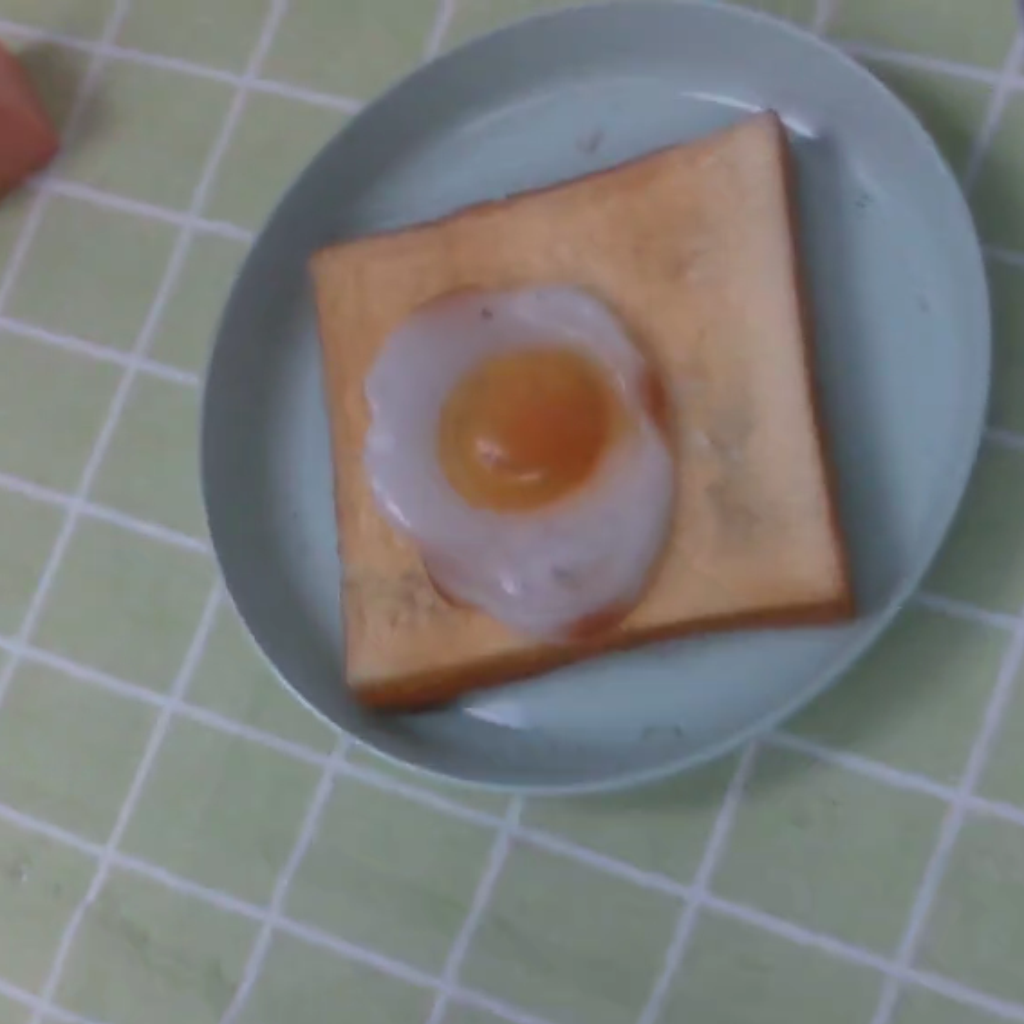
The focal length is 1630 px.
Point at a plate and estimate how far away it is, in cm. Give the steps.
Location: (598, 83)
Edge pixels: (203, 439), (988, 356)
Size in the image = sqrt((988 - 203)^2 + (439 - 356)^2) = 789 px
Physical size: about 18.5 cm
Depth = focal length * physical size / size in the image = 1630 * 18.5 / 789 = 38.2 cm
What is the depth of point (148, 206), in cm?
43.1
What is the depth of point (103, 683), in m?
0.41
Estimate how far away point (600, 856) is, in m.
0.37
